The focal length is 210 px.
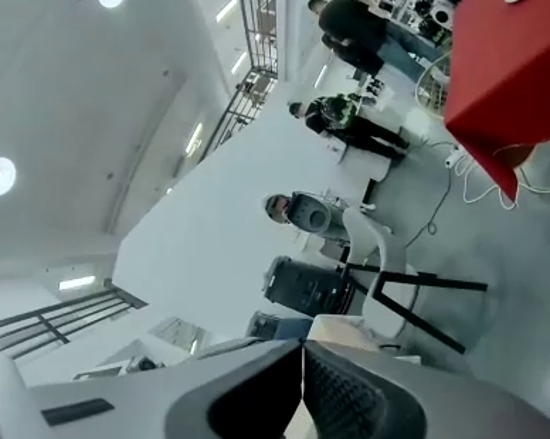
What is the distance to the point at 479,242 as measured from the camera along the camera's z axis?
34.80 inches

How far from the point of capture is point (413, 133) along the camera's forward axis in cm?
241.3

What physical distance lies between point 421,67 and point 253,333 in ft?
11.664

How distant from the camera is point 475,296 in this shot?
2.555 ft

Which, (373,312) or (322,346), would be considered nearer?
(322,346)

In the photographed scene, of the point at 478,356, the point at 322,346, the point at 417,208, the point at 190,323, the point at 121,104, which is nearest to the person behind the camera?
the point at 322,346

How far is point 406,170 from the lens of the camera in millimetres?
2262

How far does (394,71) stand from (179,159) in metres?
6.916

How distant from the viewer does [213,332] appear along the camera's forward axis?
3.196 m

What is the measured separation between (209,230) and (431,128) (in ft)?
10.913

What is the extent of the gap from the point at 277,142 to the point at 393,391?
12.070 ft

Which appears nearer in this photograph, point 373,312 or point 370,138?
point 373,312

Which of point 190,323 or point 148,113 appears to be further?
point 148,113

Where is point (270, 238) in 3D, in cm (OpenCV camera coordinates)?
(-8.0, 29.3, 328.4)

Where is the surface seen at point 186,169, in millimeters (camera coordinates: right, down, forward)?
(-2954, -1684, 6982)

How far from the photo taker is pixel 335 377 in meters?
0.077

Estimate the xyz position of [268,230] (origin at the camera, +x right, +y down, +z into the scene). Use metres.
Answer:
(-0.102, 0.163, 3.303)

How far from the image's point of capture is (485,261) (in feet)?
2.622

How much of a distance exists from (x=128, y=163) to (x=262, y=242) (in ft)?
16.511

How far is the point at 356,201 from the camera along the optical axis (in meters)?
3.065

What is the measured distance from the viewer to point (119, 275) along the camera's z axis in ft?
11.150

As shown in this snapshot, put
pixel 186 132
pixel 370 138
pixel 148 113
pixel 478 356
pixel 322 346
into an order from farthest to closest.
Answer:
pixel 186 132
pixel 148 113
pixel 370 138
pixel 478 356
pixel 322 346

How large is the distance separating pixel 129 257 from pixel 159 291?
0.811 m
